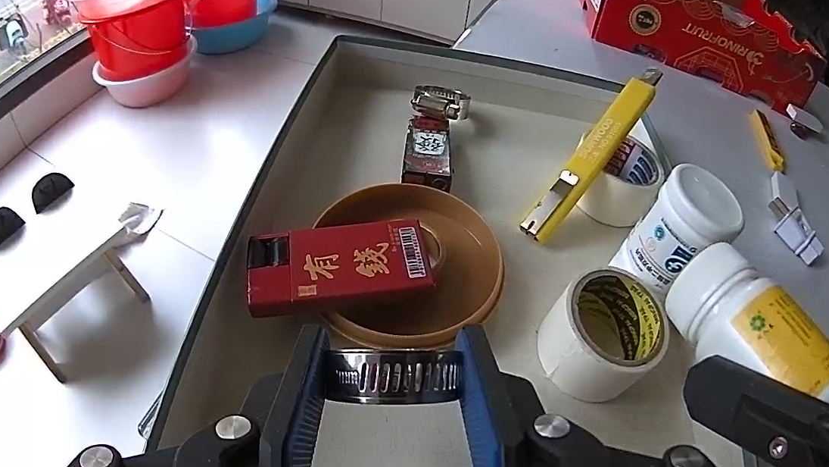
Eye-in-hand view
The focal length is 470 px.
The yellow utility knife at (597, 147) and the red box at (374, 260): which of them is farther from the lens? The yellow utility knife is farther.
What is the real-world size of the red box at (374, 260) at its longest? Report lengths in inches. Roughly 2.6 inches at its longest.
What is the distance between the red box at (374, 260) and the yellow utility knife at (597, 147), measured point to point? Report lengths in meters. Straight line: 0.129 meters.
